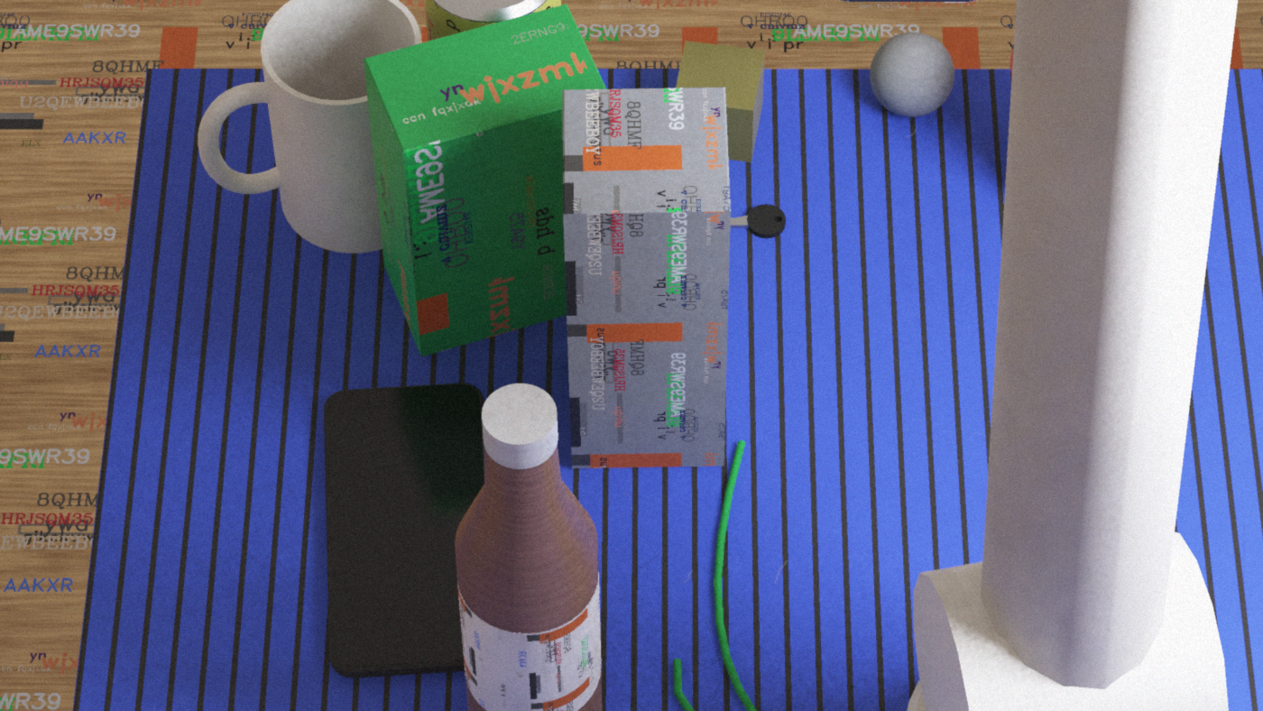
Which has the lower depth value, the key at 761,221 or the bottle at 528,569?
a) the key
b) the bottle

b

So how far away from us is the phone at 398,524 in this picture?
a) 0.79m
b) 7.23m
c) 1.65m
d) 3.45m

c

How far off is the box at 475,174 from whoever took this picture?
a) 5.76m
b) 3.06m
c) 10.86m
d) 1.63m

d

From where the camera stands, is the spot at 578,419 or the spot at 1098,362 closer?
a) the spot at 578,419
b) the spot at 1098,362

b

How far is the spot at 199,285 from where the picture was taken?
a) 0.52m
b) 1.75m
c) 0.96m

b

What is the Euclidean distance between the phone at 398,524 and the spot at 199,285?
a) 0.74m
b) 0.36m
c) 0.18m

c

